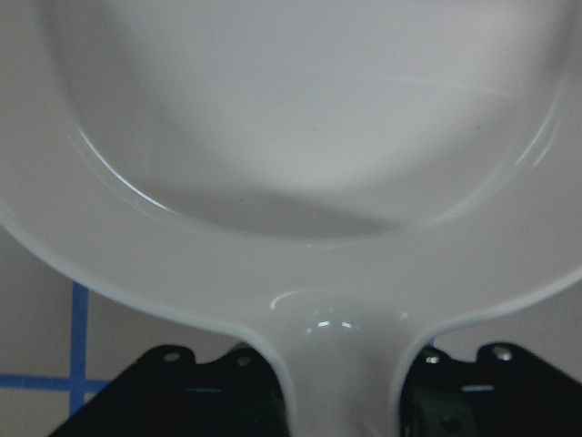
**Question:** Camera distance of the spot at (69, 245)?
a. 25.7 cm
b. 13.7 cm
c. 48.0 cm
**Answer:** b.

**Question:** Order the spot at (104, 140) and the spot at (546, 381) by distance to the camera: which is closest?
a. the spot at (546, 381)
b. the spot at (104, 140)
**Answer:** a.

**Question:** Need the farther of the spot at (147, 144) and the spot at (490, 357) from the camera.
a. the spot at (490, 357)
b. the spot at (147, 144)
**Answer:** b.

**Question:** What depth does the camera see the spot at (268, 310) at?
a. 26.7 cm
b. 13.4 cm
**Answer:** b.

**Question:** Depth reading at the spot at (546, 401)?
a. 5.2 cm
b. 9.2 cm
c. 28.9 cm
d. 16.3 cm
**Answer:** b.

